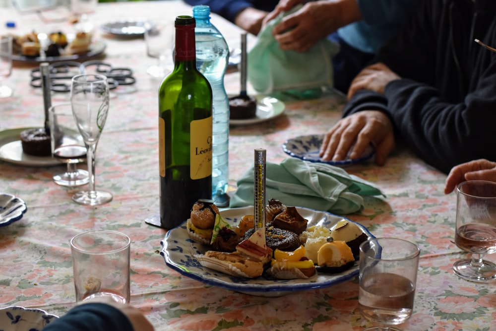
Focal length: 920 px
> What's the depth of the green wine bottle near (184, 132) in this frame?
about 132.5 cm
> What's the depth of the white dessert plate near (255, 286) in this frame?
about 114.9 cm
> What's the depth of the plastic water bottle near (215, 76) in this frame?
about 151.7 cm
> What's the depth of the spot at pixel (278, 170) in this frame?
about 147.5 cm
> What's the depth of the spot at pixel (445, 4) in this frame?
about 185.3 cm
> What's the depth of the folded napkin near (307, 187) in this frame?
about 145.0 cm
